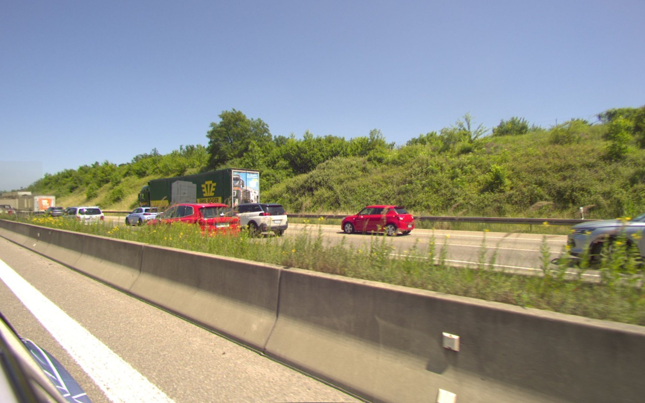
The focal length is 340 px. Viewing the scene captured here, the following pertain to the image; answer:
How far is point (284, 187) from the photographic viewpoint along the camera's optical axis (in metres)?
39.9

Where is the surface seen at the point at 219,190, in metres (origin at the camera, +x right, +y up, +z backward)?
(-7.22, 0.71, -24.73)

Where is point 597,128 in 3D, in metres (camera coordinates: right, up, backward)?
(22.66, 5.65, -27.14)

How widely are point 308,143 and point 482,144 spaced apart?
20.0m

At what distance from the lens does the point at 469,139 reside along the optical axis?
30.0 metres

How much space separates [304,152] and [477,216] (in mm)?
24199

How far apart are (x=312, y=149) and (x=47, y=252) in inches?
1322

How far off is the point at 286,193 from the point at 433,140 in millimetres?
18694

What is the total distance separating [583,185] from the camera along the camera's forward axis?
19.6 m

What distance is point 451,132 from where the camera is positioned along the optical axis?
29737mm

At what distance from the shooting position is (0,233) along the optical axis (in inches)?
706

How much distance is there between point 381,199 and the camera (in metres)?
28.1

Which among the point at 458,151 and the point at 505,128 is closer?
the point at 458,151

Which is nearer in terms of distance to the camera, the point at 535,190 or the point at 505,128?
the point at 535,190

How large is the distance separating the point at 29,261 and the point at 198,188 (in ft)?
57.2

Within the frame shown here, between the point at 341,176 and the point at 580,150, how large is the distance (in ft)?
63.6

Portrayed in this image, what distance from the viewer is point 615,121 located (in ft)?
81.6

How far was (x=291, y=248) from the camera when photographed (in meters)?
12.9

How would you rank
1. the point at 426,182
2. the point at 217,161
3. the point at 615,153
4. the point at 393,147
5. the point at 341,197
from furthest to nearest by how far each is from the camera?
the point at 217,161
the point at 393,147
the point at 341,197
the point at 426,182
the point at 615,153

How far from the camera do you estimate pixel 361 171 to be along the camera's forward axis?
112 feet

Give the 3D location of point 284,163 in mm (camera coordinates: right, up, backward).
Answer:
(-4356, 4687, -44233)

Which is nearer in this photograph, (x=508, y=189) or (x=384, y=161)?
(x=508, y=189)

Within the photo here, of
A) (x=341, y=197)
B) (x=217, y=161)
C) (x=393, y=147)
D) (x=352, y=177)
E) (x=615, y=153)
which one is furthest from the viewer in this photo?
(x=217, y=161)
